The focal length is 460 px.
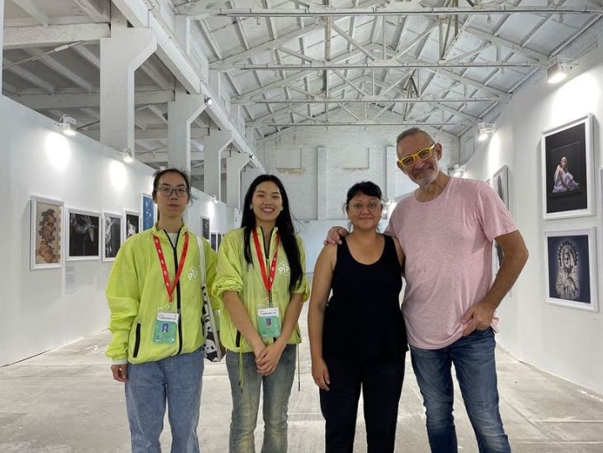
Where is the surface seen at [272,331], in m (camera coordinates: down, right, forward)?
(0.50, -0.14, 2.20)

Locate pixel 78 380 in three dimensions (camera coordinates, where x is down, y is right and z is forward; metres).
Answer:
(1.64, -2.38, 4.97)

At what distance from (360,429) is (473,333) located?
172 cm

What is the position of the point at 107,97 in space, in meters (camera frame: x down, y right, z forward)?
(-2.38, -3.56, 8.67)

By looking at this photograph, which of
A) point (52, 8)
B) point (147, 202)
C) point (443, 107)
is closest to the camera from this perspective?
point (52, 8)

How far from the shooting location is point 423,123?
76.2 feet

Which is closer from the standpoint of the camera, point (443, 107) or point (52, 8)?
point (52, 8)

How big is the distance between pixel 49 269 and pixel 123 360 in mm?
5070

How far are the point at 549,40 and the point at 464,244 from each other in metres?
13.8

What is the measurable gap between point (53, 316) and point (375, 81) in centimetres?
1771

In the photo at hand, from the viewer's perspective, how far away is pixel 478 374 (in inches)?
84.3

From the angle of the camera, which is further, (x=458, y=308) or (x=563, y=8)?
(x=563, y=8)

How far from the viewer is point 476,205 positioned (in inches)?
87.6

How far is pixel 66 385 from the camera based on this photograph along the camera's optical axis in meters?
4.78

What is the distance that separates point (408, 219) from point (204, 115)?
46.1 feet

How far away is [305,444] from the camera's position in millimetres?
3238

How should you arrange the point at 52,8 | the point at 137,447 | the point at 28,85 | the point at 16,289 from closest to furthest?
the point at 137,447
the point at 16,289
the point at 52,8
the point at 28,85

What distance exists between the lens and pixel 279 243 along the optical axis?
2.33 meters

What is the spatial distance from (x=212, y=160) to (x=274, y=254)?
562 inches

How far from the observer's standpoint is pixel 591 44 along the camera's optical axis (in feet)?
39.3

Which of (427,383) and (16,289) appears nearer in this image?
(427,383)

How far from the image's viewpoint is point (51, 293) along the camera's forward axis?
652 cm

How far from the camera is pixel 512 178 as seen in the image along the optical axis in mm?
6070
